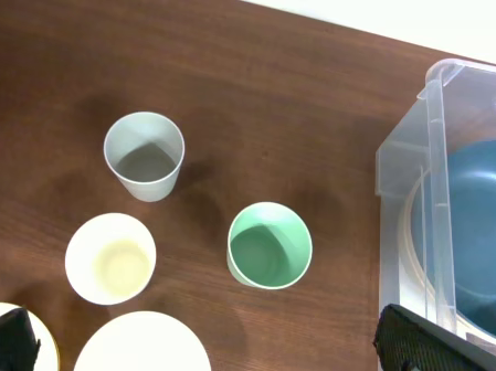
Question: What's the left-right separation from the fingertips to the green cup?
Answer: Right 2.5 inches.

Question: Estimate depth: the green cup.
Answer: 15.2 inches.

